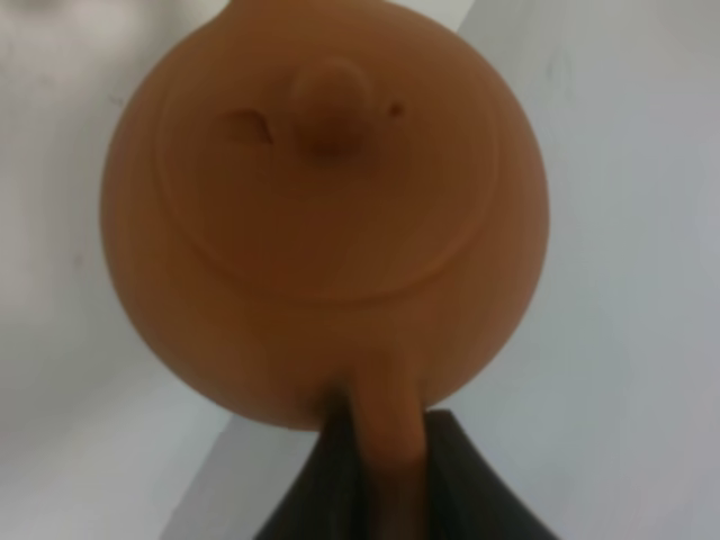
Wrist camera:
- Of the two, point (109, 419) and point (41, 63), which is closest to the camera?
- Point (41, 63)
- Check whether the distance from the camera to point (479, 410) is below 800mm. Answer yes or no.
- Yes
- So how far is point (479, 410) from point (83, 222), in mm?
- 210mm
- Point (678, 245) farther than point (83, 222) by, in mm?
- 106mm
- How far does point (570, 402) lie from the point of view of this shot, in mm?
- 326mm
